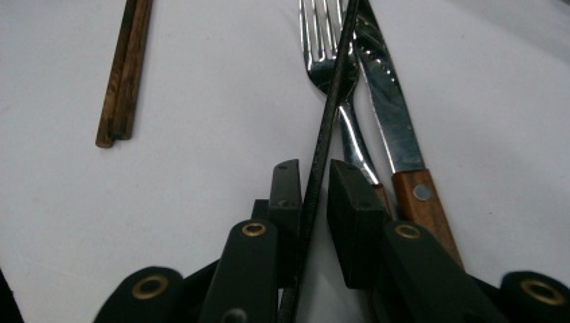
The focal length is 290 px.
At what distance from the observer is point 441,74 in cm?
12.9

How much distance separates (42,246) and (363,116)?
0.469 ft

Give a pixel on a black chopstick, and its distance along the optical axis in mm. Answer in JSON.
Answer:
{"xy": [332, 106], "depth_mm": 125}

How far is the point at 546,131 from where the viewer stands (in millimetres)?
115

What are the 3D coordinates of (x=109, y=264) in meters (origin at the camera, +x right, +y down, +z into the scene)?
(-0.068, 0.040, 0.113)

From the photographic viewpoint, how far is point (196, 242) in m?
0.112

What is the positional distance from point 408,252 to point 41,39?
0.212m

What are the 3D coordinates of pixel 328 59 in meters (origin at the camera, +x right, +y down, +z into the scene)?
(0.020, -0.047, 0.136)

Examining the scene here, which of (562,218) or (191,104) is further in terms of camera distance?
(191,104)

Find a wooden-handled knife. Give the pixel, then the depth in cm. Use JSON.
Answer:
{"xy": [390, 121], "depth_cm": 11.8}

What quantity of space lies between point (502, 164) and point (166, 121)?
14.2 centimetres

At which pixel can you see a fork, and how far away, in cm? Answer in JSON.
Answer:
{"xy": [323, 46], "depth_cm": 14.0}

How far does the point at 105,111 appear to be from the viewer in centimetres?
13.4

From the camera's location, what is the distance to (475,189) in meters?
0.110

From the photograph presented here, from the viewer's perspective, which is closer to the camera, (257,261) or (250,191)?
(257,261)

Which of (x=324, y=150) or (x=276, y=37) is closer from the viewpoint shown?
(x=324, y=150)

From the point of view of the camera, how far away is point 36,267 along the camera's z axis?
11.5cm

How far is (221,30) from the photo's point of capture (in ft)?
0.500

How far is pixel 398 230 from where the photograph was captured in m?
0.068
